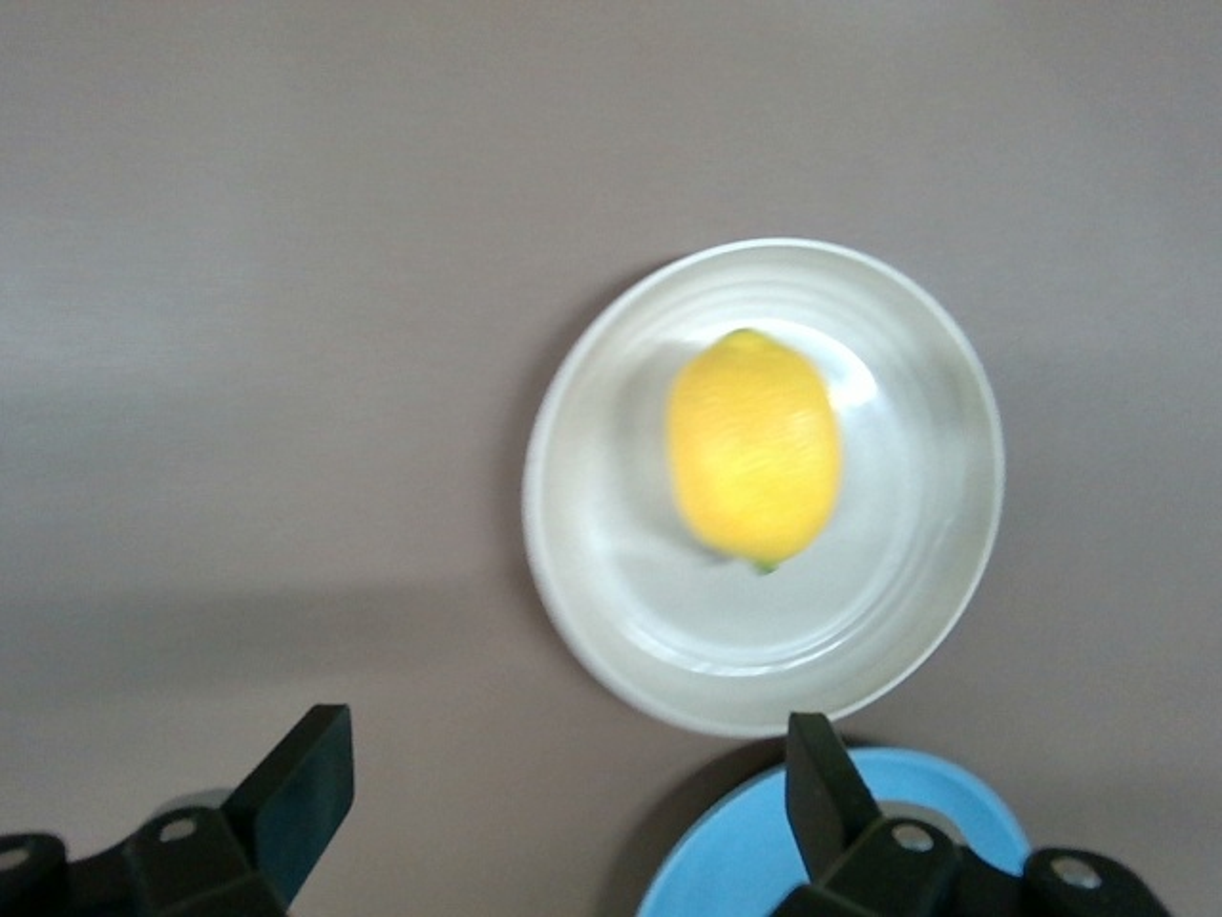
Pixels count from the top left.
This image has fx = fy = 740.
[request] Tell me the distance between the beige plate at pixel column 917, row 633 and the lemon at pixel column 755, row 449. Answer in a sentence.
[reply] The straight-line distance between the beige plate and the lemon is 13.3 centimetres.
